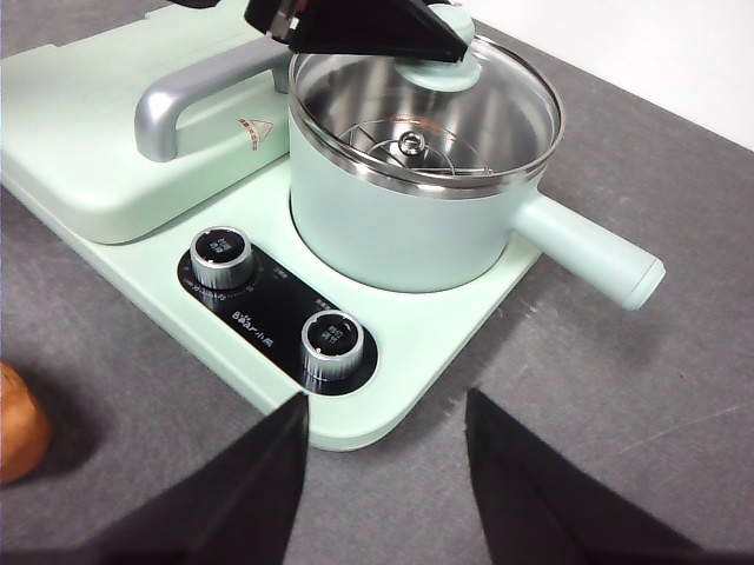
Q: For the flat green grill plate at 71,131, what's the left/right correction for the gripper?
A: 7.6 in left.
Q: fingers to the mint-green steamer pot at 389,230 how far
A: 6.8 in.
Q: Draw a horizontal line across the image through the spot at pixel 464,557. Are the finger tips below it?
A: No.
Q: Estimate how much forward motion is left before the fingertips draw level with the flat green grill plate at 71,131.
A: 9.1 in.
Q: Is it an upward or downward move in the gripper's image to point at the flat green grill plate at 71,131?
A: Up.
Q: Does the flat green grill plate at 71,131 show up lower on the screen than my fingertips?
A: No.
